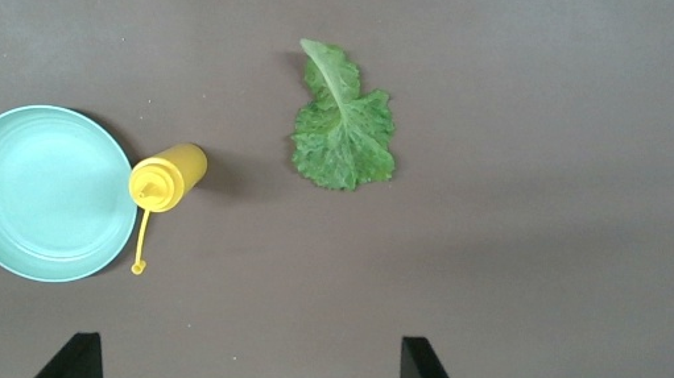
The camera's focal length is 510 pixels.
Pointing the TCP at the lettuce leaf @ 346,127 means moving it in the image up.
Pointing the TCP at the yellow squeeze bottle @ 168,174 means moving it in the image up.
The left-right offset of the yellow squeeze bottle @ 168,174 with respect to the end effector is 9 cm left.
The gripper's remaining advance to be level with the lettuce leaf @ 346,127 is 39 cm.
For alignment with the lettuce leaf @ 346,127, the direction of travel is right.
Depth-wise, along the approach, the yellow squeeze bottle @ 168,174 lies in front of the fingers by 26 cm.
